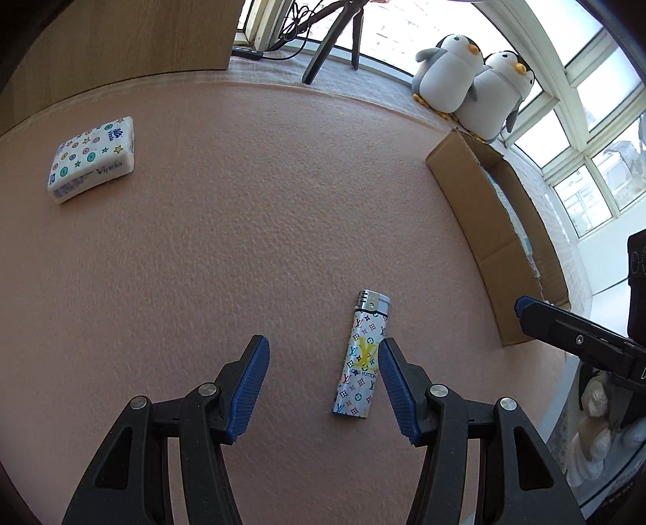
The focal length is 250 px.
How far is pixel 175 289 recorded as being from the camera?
126 millimetres

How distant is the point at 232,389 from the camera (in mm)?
76

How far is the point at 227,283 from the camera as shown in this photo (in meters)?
0.139

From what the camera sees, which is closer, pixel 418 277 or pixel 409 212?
pixel 418 277

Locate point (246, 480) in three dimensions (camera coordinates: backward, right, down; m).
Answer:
(-0.098, -0.044, 0.113)

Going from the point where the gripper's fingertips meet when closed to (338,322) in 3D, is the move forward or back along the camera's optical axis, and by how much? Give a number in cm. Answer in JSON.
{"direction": "forward", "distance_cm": 2.6}

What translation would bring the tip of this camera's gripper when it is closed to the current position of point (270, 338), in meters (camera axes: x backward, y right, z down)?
(-0.007, -0.031, 0.001)

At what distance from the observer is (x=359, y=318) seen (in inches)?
6.07

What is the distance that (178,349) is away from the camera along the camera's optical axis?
0.376 ft

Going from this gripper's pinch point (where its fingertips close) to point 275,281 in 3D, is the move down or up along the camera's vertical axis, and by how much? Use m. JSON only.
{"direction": "up", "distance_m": 0.031}

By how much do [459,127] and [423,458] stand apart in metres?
0.645

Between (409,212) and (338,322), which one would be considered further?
(409,212)

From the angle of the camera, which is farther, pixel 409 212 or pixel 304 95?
pixel 304 95

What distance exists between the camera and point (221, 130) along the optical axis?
7.15 inches

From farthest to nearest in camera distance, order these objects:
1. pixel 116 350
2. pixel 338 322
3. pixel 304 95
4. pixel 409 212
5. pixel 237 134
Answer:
pixel 304 95 > pixel 409 212 > pixel 237 134 > pixel 338 322 > pixel 116 350

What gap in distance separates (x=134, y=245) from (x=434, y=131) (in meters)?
0.456

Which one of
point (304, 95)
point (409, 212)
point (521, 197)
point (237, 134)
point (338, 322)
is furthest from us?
point (521, 197)

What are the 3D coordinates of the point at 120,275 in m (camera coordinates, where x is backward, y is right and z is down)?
(-0.113, -0.124, 0.000)

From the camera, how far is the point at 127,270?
11.6 centimetres

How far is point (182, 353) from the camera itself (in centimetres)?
11.5

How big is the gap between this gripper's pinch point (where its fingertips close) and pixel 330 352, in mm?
21

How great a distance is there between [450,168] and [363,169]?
0.379 ft

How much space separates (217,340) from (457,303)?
20.0 centimetres

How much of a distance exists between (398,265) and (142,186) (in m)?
0.208

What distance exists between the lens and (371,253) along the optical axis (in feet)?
0.616

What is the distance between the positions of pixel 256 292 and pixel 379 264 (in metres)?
0.094

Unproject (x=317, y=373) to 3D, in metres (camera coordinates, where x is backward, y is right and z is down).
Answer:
(-0.139, -0.005, 0.058)
